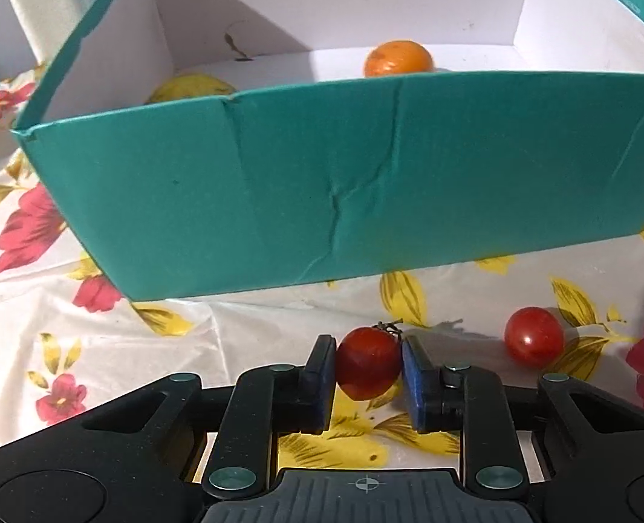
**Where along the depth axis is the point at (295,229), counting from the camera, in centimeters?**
Approximately 17.4 cm.

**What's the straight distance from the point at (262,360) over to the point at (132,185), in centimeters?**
Approximately 9.2 cm.

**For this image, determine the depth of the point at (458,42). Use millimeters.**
Approximately 324 mm.

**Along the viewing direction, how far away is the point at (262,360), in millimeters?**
Approximately 192 mm.

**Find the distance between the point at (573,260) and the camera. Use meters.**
Approximately 0.208 m.

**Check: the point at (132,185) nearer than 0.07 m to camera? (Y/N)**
N.

